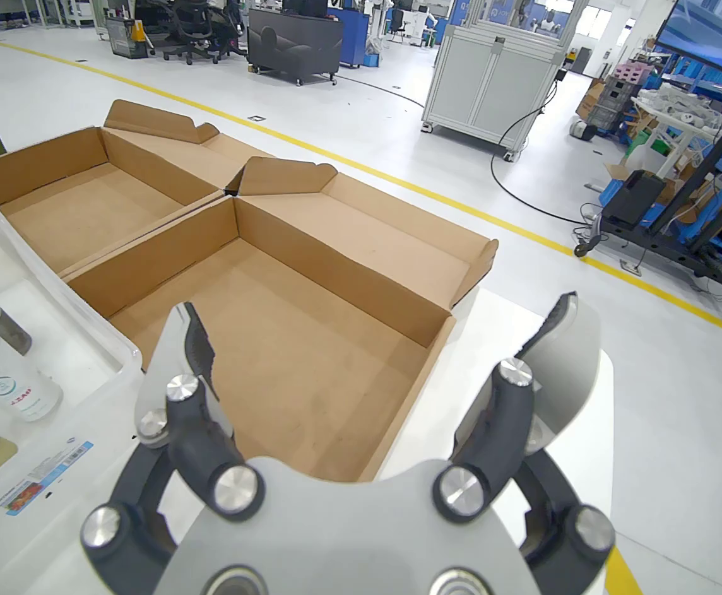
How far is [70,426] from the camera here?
0.180 meters

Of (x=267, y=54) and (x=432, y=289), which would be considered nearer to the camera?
(x=432, y=289)

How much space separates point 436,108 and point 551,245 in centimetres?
176.3

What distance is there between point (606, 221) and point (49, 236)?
7.357ft

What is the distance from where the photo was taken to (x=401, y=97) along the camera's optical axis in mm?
3586

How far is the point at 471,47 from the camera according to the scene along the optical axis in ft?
7.424

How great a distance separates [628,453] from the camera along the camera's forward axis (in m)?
0.920

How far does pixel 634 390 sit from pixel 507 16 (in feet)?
9.427

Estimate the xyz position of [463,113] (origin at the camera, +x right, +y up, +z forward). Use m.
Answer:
(0.915, 1.653, 2.586)

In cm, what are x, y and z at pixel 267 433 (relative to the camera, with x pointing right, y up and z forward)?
(-8.6, -12.4, 27.8)

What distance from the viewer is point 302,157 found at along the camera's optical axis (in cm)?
197.0

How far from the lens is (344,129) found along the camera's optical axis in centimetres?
248.3

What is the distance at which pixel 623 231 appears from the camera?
5.360 feet

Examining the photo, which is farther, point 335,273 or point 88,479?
point 335,273

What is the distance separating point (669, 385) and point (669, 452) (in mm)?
329

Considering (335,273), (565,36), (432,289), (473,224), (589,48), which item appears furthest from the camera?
(589,48)

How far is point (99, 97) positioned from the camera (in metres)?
2.225
